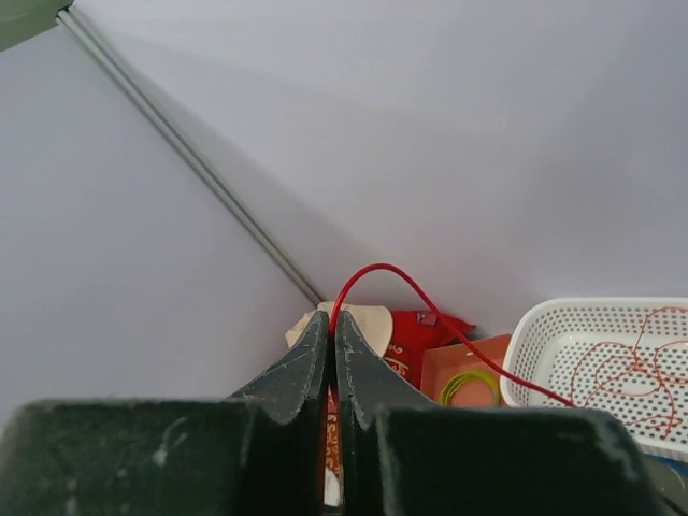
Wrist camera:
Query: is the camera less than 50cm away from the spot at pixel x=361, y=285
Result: No
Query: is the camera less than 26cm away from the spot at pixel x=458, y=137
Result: No
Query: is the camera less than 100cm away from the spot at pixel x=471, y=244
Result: Yes
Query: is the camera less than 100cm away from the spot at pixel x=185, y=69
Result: Yes
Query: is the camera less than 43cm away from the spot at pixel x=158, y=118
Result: No
